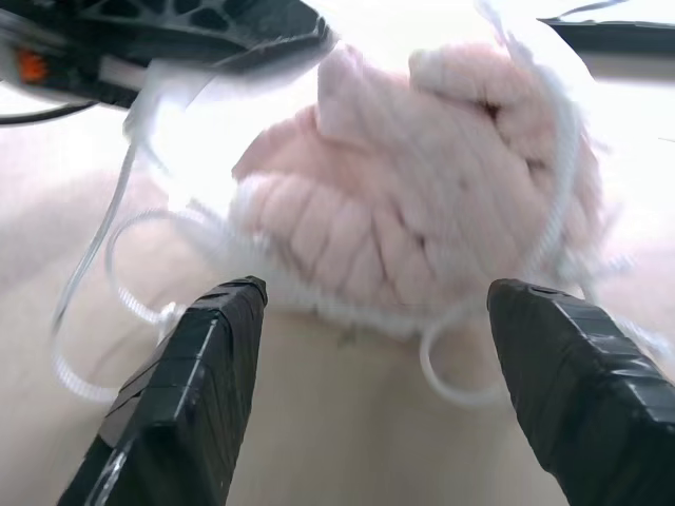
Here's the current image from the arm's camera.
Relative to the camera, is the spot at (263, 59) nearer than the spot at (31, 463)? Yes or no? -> yes
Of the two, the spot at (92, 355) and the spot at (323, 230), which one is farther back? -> That would be the spot at (92, 355).
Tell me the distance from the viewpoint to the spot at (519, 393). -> The spot at (519, 393) sits about 3.3 inches away.
